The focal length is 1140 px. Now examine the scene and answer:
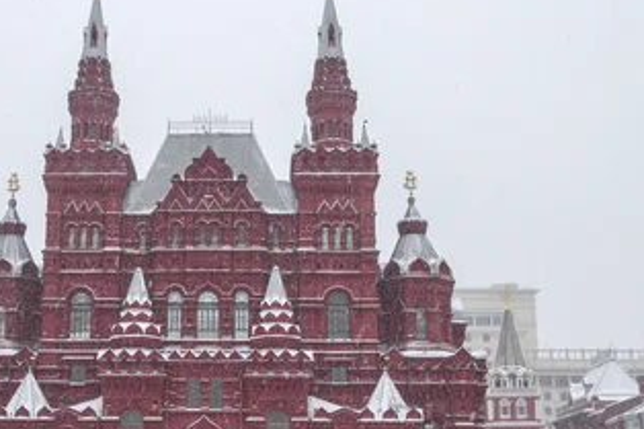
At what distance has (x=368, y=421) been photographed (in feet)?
200

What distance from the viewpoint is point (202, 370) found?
61.4 m

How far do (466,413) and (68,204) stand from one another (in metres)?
26.0

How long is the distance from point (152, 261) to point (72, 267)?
15.4ft

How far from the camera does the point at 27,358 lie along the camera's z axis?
64.0 meters

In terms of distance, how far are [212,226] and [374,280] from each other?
32.2 feet

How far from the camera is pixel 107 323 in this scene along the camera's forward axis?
210ft

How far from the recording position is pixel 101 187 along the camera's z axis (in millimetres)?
66285

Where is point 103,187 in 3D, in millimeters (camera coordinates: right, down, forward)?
(-12867, -1591, 66296)

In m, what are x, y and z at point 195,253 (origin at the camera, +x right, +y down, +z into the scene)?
(-7.23, 2.23, 64.82)

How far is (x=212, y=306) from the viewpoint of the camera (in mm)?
64838

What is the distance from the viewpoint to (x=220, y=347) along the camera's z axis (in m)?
62.8

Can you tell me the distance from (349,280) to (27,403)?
64.0 feet

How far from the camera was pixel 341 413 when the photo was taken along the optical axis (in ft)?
200

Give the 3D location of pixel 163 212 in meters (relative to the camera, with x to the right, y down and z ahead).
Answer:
(-9.21, -0.13, 65.44)

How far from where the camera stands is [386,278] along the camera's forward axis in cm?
6949

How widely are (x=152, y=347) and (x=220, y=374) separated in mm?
3969

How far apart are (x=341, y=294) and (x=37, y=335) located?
18525mm
